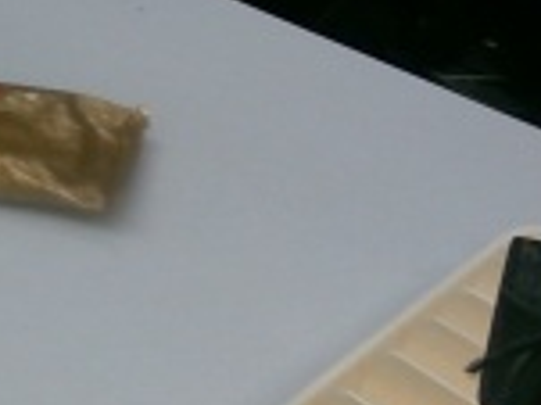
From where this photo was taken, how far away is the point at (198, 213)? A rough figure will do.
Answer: 40 cm
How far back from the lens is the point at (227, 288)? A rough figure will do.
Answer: 36 cm
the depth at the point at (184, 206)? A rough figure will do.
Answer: 41 cm
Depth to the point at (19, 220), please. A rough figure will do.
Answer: 37 cm
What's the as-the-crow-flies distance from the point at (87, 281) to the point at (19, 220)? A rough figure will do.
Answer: 6 cm
